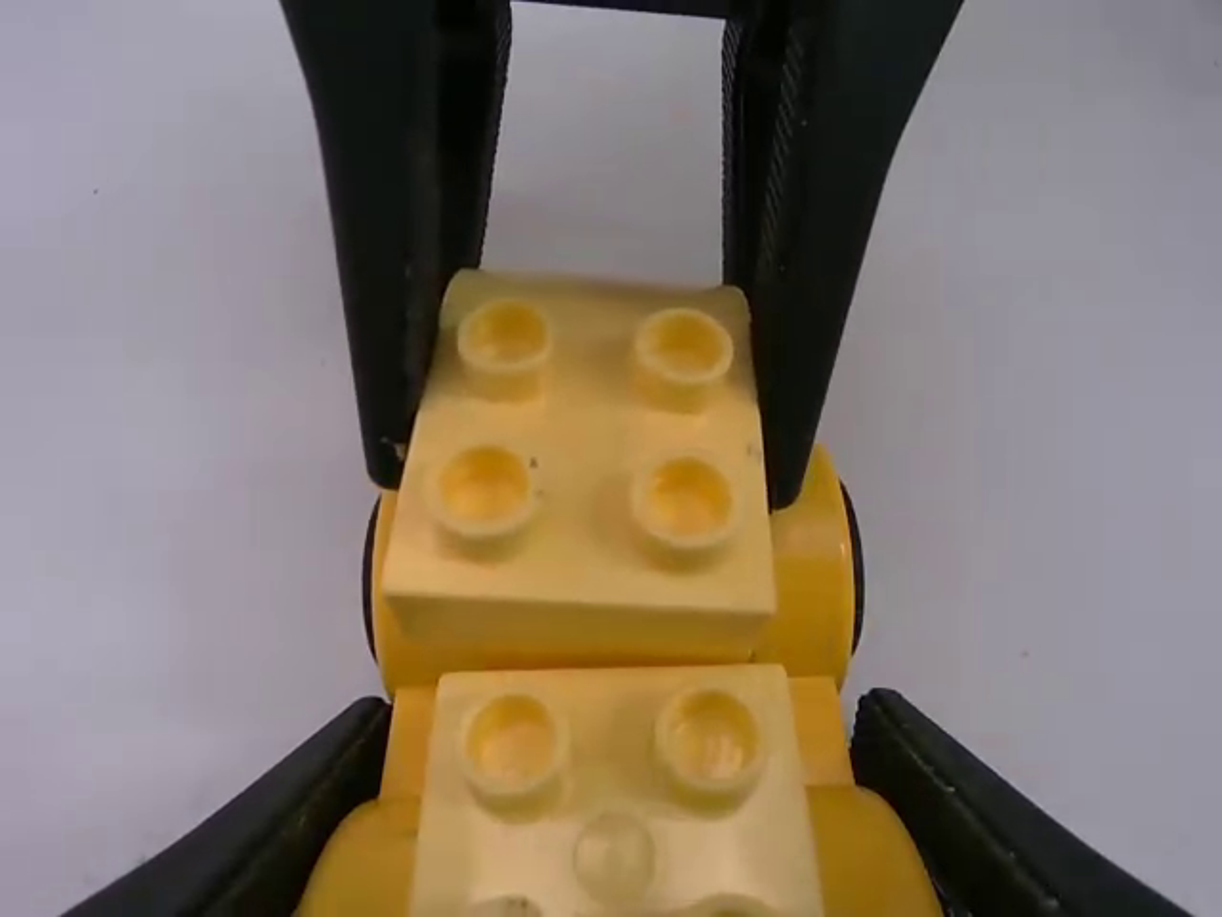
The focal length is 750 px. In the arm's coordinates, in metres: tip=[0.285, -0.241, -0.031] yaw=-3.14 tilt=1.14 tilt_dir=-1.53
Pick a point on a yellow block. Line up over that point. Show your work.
Yellow block: pixel (583, 511)
Spot straight below the gripper: (631, 736)
Gap right in the picture ≈ -0.001 m
Gap up in the picture ≈ 0.006 m
Picture right, in the arm's axes = (cos(yaw), sin(yaw)) = (cos(-3.14), sin(-3.14)) = (-1.000, -0.002)
Picture up, in the arm's axes = (-sin(yaw), cos(yaw)) = (0.002, -1.000)
Move = gap right × picture right + gap up × picture up = -0.001 × (-1.000, -0.002) + 0.006 × (0.002, -1.000) = (0.001, -0.006) m
Target = tip + move = (0.285, -0.241) + (0.001, -0.006) = (0.286, -0.247) m
Length of the move = √(0.001² + (-0.006)²) = 0.006 m
Lined up to begin with (within 0.02 m)? 0.006 < 0.02, so yes
